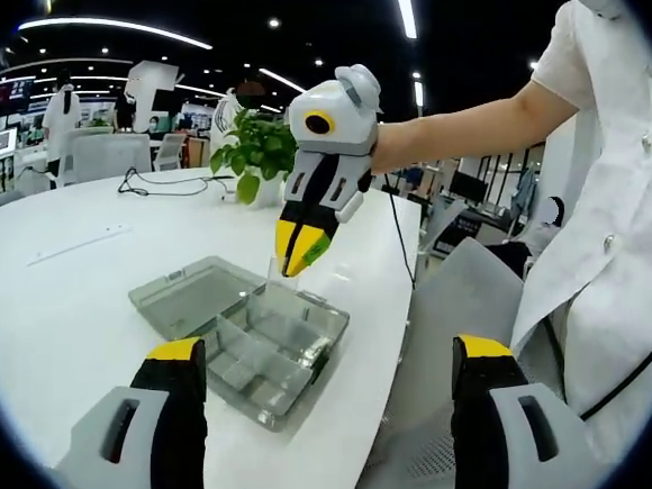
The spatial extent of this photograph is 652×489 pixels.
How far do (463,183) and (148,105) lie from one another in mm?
6084

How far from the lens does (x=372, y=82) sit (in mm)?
166

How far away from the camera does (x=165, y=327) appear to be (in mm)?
197

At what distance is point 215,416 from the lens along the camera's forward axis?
0.504 feet

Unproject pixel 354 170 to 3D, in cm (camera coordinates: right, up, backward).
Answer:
(2.7, 6.9, -21.1)

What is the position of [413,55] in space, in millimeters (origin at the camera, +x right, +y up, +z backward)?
(1415, 3040, -2727)

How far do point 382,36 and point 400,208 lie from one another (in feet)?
10.477

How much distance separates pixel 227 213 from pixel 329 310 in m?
0.471

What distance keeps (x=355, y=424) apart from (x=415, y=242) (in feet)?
2.224

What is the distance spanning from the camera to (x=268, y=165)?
0.653 m

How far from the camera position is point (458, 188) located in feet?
9.436

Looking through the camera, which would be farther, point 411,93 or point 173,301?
point 411,93

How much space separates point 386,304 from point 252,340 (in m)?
0.263

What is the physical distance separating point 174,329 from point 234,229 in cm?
35.8

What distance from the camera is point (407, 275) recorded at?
1.699 feet

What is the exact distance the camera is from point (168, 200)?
59.8 cm

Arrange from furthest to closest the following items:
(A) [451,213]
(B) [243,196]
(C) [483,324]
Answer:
(A) [451,213] → (B) [243,196] → (C) [483,324]

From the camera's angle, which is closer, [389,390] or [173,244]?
[389,390]

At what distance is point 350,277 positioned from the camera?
0.456m

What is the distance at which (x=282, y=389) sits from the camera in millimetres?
196

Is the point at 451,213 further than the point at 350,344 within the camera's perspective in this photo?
Yes

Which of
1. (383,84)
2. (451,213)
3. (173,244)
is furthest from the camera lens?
(383,84)

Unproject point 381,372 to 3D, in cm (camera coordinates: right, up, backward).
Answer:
(6.7, -15.6, -25.2)
